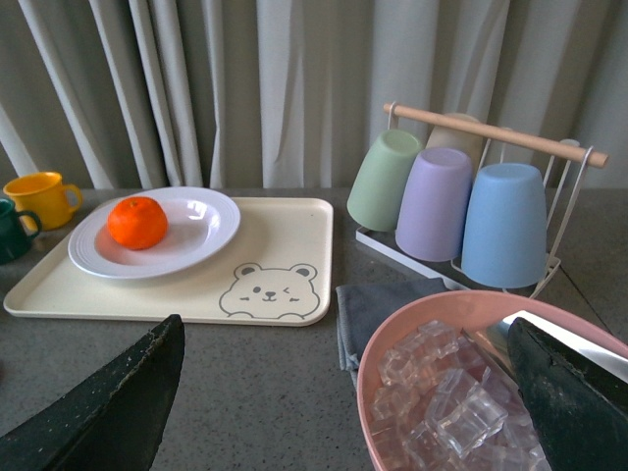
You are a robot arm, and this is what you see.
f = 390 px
**distance from fingertips to the tray at pixel (269, 279)?
A. 56.6 centimeters
B. 38.7 centimeters**
B

